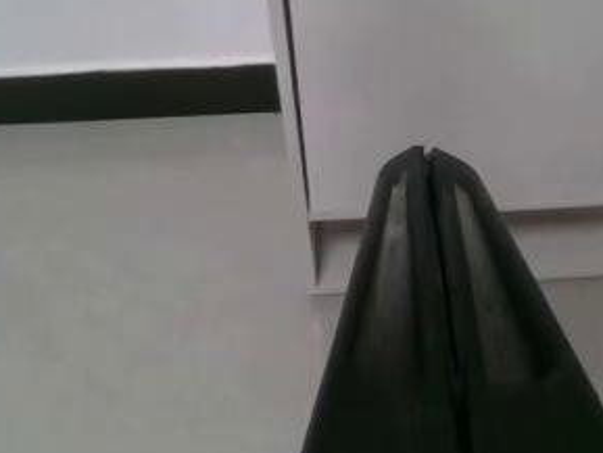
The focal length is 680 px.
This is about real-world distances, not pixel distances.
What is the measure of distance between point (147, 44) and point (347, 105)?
0.385m

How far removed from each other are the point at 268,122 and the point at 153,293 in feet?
0.859

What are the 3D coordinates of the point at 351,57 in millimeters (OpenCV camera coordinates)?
(34, -117, 465)

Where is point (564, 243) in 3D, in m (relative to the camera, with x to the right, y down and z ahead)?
(0.294, 0.019, 0.739)

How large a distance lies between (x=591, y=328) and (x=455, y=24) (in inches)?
16.40

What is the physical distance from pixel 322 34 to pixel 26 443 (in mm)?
479

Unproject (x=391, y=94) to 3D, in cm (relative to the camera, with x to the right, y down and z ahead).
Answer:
(6.5, -9.7, 49.5)

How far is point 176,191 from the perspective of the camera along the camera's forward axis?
81.7 centimetres

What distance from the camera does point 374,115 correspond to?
20.07 inches

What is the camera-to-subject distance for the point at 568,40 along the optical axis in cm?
45.7

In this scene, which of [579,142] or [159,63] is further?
[159,63]

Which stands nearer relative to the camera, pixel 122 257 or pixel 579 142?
pixel 579 142

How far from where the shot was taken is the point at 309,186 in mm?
575

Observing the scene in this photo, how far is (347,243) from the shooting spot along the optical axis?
73.8 cm

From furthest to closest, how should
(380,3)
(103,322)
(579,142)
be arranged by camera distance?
1. (103,322)
2. (579,142)
3. (380,3)

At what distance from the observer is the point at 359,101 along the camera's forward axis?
49.7cm

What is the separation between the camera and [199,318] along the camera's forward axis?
2.396 feet

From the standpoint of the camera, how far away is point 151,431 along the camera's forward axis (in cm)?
66.6

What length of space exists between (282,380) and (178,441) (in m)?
0.112

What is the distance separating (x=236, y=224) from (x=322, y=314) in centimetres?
15.0

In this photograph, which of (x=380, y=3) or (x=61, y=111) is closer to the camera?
(x=380, y=3)

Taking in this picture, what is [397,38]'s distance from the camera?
1.485 ft

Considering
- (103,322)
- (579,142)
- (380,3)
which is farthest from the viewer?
(103,322)
